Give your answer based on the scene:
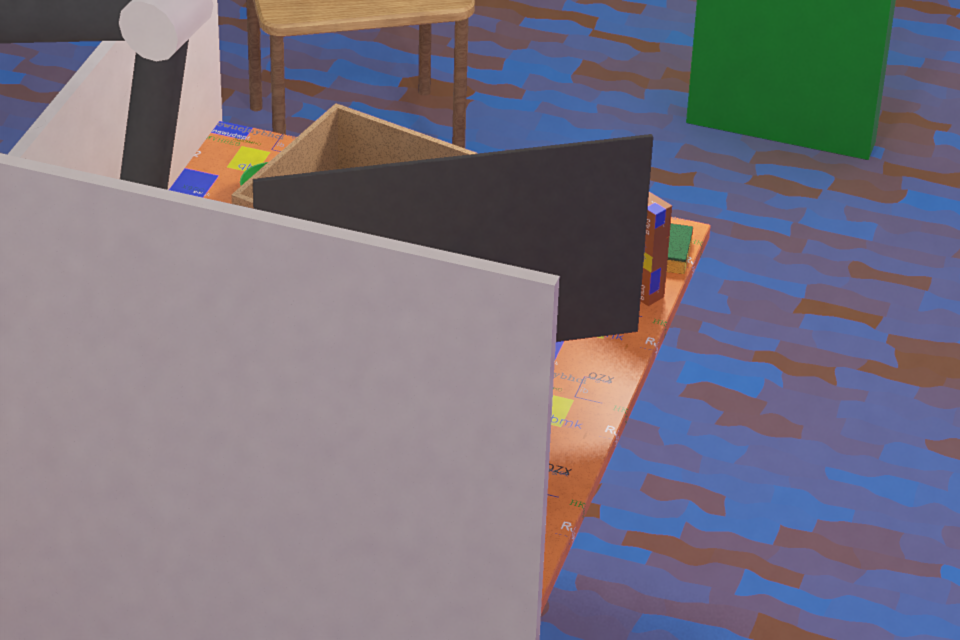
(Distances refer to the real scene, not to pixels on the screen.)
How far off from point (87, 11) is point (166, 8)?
14.3 centimetres

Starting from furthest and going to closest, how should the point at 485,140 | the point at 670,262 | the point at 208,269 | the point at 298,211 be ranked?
the point at 485,140 → the point at 670,262 → the point at 298,211 → the point at 208,269

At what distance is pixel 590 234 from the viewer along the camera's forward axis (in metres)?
3.822

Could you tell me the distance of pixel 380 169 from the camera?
3666 mm

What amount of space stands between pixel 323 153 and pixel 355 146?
5.5cm

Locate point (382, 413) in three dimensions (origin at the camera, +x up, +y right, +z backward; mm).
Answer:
(-122, -127, -3471)

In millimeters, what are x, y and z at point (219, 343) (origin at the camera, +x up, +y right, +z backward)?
(-31, -342, -3490)

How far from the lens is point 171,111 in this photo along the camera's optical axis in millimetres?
3685

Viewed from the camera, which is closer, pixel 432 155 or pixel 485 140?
pixel 432 155

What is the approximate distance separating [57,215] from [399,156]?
0.947 metres

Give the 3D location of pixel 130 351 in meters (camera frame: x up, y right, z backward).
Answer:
(-0.042, -0.467, -3.552)

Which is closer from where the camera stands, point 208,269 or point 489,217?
point 208,269

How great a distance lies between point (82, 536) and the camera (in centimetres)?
380.2

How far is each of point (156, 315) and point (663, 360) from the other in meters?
1.915

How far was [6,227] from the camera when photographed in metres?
3.489

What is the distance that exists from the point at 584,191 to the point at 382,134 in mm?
605

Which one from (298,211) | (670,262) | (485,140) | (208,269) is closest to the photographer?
(208,269)

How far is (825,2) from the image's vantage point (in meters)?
5.597

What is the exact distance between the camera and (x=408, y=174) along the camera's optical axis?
12.080 feet

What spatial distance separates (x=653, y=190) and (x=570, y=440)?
1836 millimetres

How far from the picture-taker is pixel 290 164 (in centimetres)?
422.1

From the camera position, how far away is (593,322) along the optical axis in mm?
3926

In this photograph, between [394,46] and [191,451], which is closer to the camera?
[191,451]
